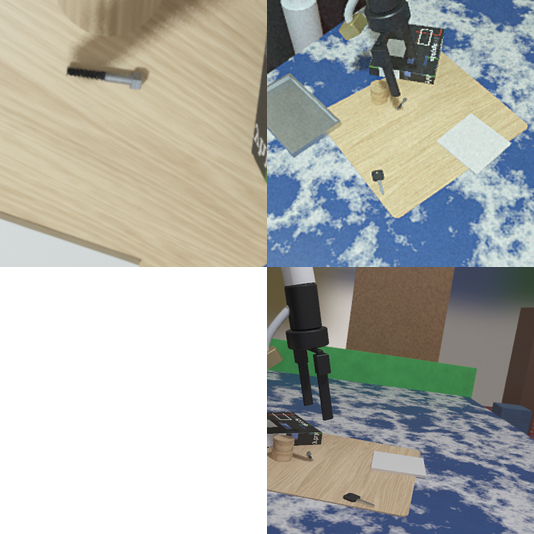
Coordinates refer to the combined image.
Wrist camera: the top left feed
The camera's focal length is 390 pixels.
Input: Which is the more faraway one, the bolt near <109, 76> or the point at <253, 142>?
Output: the point at <253, 142>
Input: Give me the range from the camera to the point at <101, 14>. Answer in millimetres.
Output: roughly 129 millimetres
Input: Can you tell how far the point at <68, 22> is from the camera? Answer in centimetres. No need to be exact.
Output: roughly 17 centimetres
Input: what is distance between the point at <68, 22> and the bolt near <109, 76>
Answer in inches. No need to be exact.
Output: roughly 1 inch
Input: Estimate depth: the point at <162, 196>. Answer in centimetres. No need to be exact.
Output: roughly 23 centimetres
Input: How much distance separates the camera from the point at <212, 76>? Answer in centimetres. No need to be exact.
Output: roughly 19 centimetres
